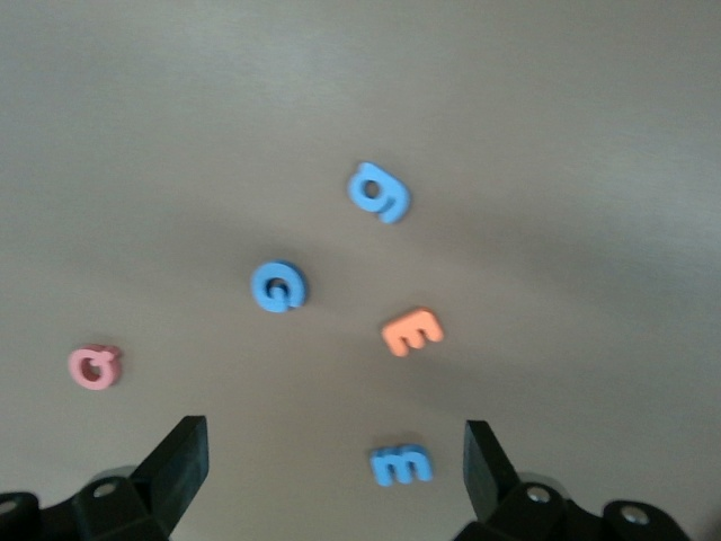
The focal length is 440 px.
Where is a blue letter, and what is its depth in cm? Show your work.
Position in the image: (391, 202)
Edges: (353, 177), (406, 211)
Apparent span = sqrt((406 - 353)**2 + (211 - 177)**2) = 63 px
Physical span ~ 3.5 cm
Depth = focal length * physical span / apparent span = 440 * 3.5 / 63 = 24.4 cm
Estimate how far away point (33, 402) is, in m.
0.329
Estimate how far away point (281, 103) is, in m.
0.244
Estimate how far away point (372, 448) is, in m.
0.298
